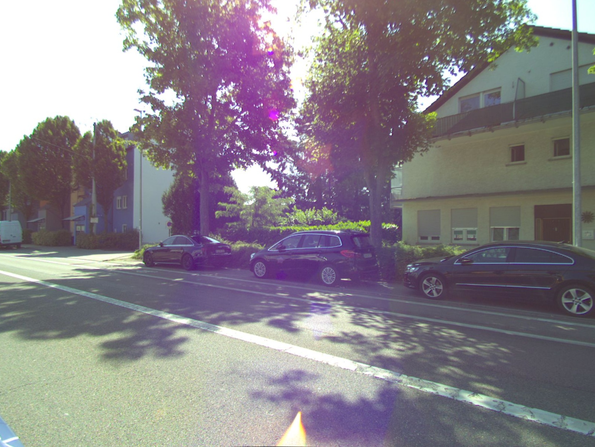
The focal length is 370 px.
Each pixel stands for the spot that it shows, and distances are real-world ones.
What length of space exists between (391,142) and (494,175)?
821 cm

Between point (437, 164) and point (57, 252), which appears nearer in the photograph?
point (437, 164)

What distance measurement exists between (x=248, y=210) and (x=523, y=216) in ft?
46.9

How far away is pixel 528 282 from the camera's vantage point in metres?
7.92

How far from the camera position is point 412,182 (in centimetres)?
2077

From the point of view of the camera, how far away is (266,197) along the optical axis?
21531mm

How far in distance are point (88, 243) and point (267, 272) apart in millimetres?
24443

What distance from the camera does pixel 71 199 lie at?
42840 mm

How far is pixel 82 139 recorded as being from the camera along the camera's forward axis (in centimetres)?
3110

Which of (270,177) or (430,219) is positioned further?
(270,177)

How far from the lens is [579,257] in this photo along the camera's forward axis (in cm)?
760

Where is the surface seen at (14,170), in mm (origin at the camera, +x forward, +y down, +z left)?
(42748, -6191, 34214)

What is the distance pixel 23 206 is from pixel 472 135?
52.4m

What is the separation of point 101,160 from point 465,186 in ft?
89.2

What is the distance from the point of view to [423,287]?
30.5 feet

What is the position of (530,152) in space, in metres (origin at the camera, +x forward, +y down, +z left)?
(16.82, -2.98, -10.09)

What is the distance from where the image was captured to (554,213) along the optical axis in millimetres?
16155

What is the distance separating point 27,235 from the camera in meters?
42.6

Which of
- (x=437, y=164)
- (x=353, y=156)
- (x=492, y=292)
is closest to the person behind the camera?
(x=492, y=292)

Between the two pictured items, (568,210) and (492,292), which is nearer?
(492,292)

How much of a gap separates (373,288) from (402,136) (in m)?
5.20

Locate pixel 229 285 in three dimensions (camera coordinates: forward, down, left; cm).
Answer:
(1080, 176, 202)

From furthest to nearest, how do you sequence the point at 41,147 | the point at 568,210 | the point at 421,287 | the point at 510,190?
the point at 41,147 > the point at 510,190 > the point at 568,210 > the point at 421,287
